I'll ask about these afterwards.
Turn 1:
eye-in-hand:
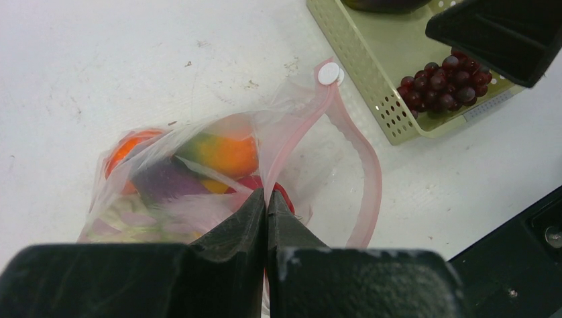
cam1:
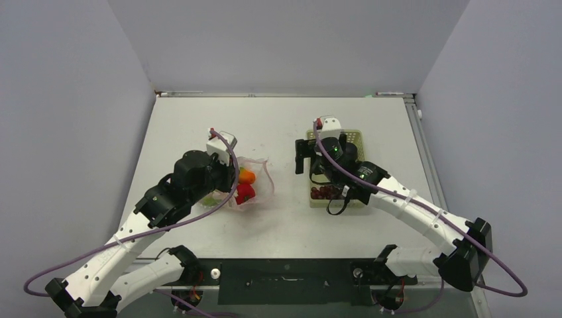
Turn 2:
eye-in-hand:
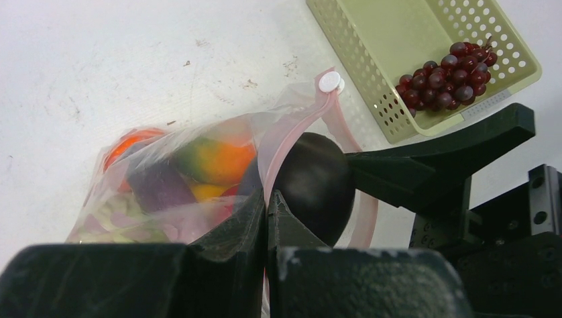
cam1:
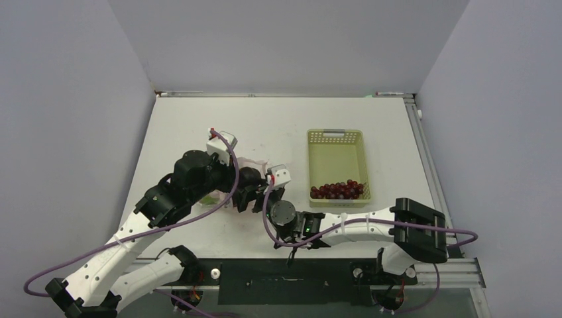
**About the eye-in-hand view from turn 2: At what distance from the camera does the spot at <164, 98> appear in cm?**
The depth is 40.5 centimetres.

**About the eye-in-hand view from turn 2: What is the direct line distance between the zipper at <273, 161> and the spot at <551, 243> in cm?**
Somewhere around 11.5 centimetres.

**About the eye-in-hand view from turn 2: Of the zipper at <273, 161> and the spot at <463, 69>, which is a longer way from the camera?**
That's the spot at <463, 69>.

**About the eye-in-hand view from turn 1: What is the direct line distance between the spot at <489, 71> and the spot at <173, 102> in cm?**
I'd say 43.4 centimetres.

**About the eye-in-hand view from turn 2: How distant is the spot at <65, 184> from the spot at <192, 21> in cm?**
~28.9 centimetres

